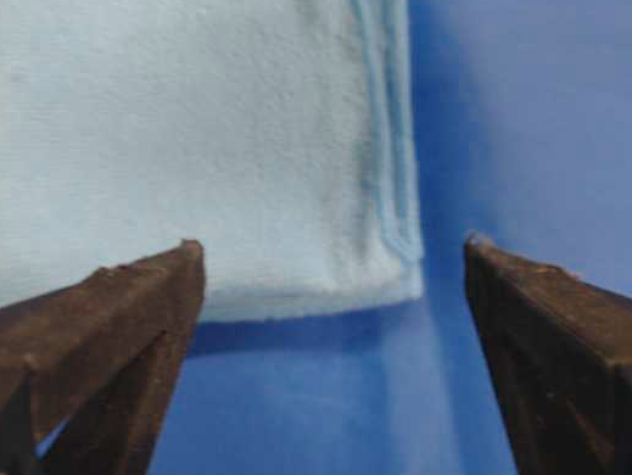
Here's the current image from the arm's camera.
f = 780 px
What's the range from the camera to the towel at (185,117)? 23.7 cm
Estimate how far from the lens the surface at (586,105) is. 24.8 cm
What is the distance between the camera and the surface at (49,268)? 22.9 cm
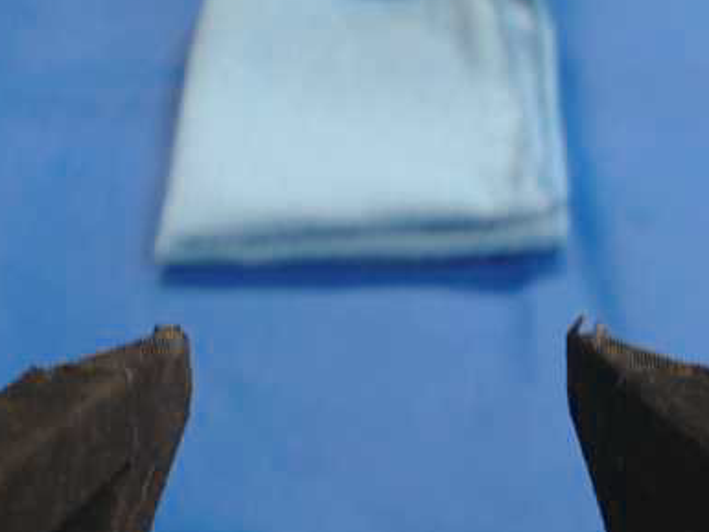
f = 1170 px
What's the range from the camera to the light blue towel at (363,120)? 44.6 cm
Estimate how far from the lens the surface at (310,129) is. 44.4 cm
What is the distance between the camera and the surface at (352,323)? 40.5 cm
